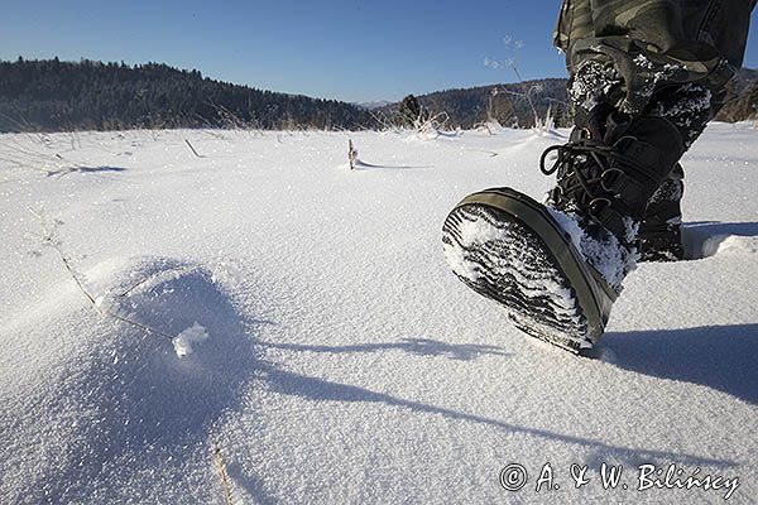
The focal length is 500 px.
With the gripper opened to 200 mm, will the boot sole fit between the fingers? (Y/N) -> Y
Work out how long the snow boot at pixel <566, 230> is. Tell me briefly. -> My estimate is 292 mm.
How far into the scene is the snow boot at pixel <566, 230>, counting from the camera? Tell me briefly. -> I'd say 576 mm.
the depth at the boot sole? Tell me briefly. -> I'd say 562 mm.
